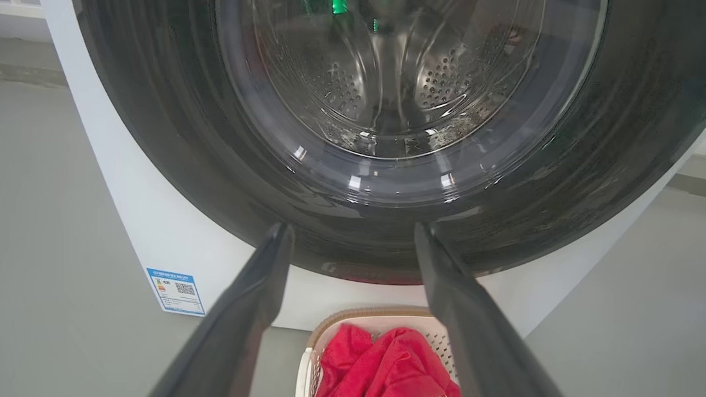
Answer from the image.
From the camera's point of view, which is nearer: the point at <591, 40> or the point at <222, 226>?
the point at <591, 40>
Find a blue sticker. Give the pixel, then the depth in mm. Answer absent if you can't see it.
<177, 289>, 493 mm
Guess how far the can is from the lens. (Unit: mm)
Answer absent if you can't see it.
absent
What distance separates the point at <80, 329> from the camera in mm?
510 mm
